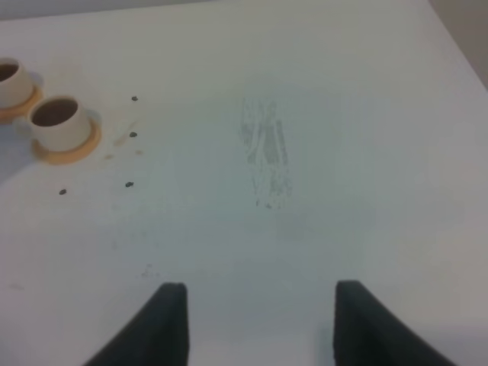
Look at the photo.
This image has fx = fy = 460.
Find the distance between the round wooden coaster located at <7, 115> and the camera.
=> The distance from the camera to the round wooden coaster located at <7, 115> is 53.5 cm.
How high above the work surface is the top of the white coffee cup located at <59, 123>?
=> The top of the white coffee cup located at <59, 123> is 4.6 cm above the work surface.
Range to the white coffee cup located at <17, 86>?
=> Along the camera's viewing axis, the white coffee cup located at <17, 86> is 52.8 cm out.
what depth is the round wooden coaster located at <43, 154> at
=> Looking through the camera, the round wooden coaster located at <43, 154> is about 49.9 cm away.
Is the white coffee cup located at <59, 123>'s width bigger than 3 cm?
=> Yes
